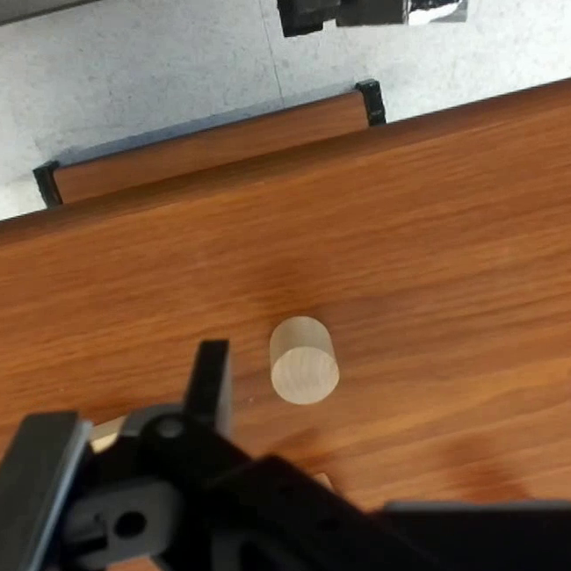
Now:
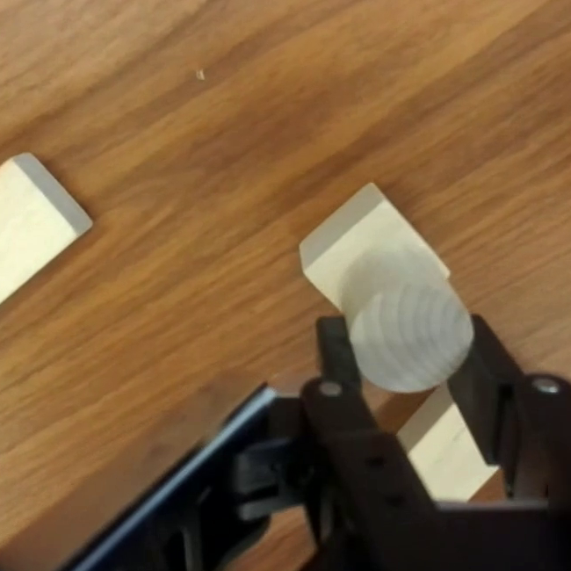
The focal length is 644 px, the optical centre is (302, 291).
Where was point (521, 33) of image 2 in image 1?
[430, 427]
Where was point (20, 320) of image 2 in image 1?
hidden
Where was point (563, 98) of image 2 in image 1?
[443, 462]
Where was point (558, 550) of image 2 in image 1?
on the gripper
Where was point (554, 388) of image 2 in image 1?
on the gripper
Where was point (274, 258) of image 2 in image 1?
hidden
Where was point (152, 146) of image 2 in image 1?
hidden
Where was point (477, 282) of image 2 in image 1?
hidden
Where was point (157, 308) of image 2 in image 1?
hidden
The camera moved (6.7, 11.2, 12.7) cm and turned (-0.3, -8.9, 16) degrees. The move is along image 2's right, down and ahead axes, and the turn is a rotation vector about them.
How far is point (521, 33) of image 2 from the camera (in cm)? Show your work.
Same point in image 1: (430, 427)
Lens distortion: small
With the camera's turn undone = (430, 427) rotated by (0.3, 8.9, -16) degrees = (571, 373)
Disparity in y = 373 − 33 = 340 px
Pixels from centre = 373 − 291 = 82 px
Depth = (focal length × move down − pixels from centre × move ahead) ÷ disparity = (644 × 11.2 − 82 × 12.7) ÷ 340 = (7212.8 − 1041.4) ÷ 340 = 6171.4 ÷ 340 = 18.2 cm
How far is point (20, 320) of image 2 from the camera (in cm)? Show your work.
Same point in image 1: hidden, so can't triangulate
Depth by eye ≈ 21.1 cm
